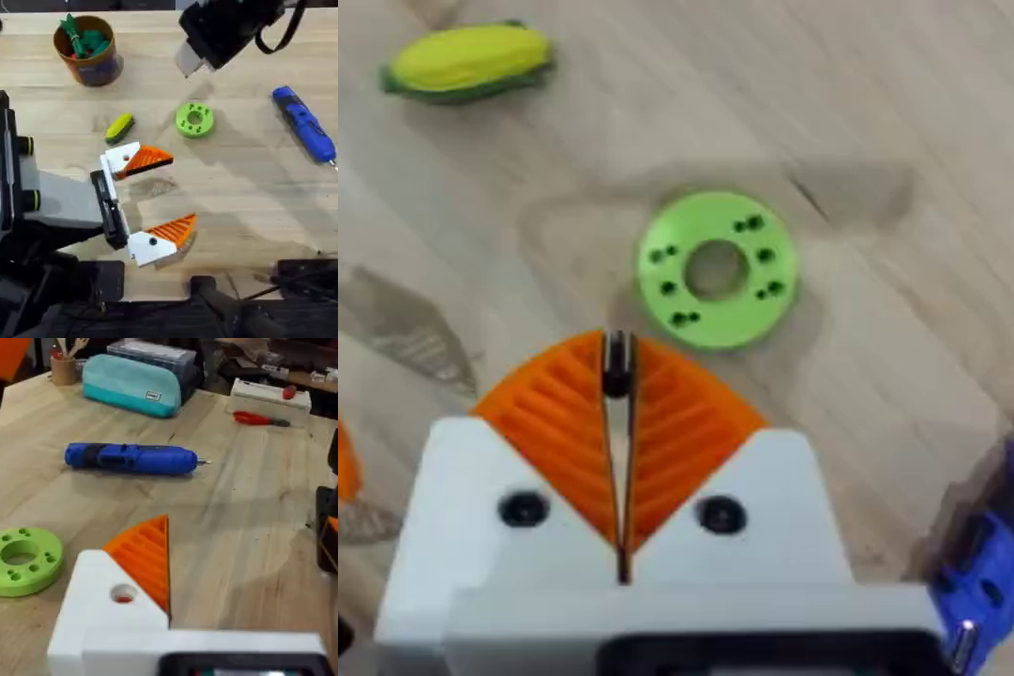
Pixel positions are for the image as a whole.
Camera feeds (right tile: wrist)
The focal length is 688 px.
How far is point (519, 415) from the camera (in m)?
0.166
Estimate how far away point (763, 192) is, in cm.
39.7
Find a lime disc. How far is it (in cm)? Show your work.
Location: (718, 267)
Endpoints: (639, 270), (797, 270)
Apparent size = 797 - 639 = 158 px
Real size: about 8.8 cm
Depth = focal length * real size / apparent size = 688 * 8.8 / 158 = 38.3 cm
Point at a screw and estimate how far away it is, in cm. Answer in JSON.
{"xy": [618, 372], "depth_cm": 18.1}
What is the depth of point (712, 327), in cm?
39.4
